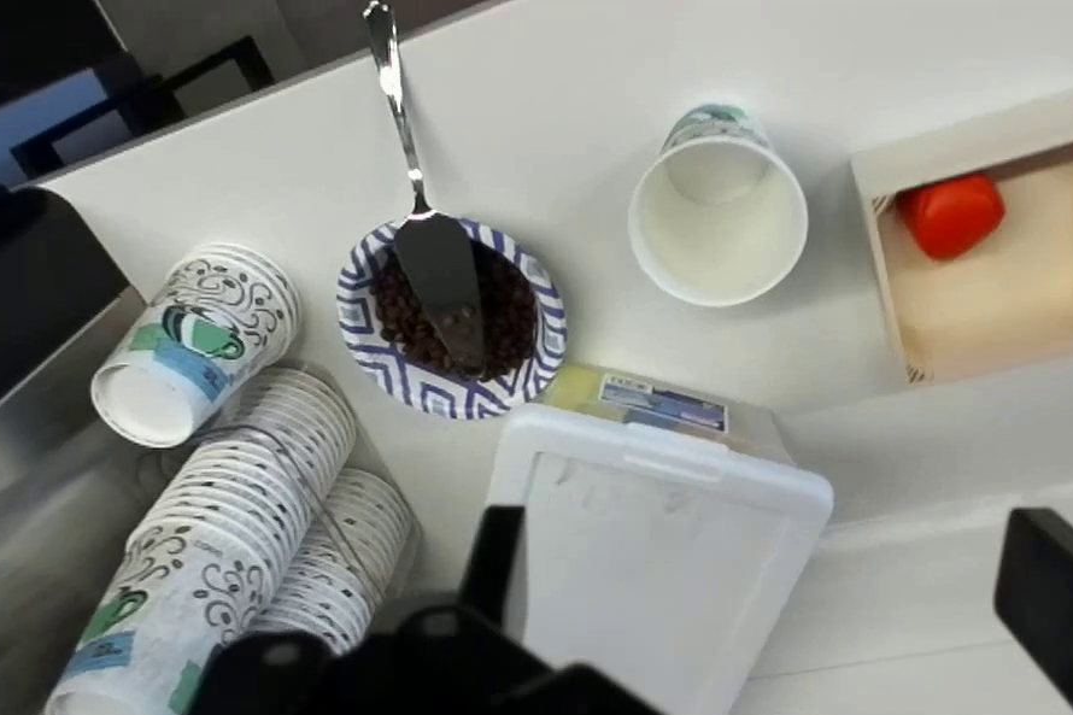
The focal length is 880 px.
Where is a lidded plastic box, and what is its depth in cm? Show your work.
Position in the image: (648, 529)
Endpoints: (491, 478), (779, 615)
Apparent size = sqrt((779 - 491)^2 + (615 - 478)^2) = 319 px
Real size ≈ 20.7 cm
Distance = focal length * real size / apparent size = 880 * 20.7 / 319 = 57.1 cm
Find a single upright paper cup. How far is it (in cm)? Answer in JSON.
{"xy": [720, 230], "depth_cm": 51.0}
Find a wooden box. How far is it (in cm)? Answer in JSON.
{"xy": [1002, 265], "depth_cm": 54.4}
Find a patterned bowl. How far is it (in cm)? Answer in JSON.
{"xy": [383, 349], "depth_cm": 60.9}
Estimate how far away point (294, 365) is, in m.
0.648
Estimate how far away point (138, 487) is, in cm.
60.6
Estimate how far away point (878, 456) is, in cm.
63.6
